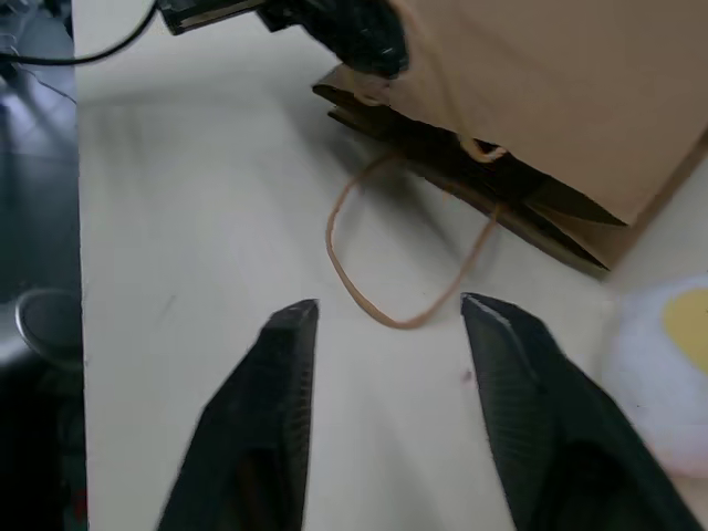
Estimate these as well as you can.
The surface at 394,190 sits 0.249 m from the camera.
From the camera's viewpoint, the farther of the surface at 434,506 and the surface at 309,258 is the surface at 309,258.
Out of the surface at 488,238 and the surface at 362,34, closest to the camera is the surface at 362,34.
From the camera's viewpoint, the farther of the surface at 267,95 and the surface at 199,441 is the surface at 267,95.
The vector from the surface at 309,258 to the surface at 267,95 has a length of 0.139 m.
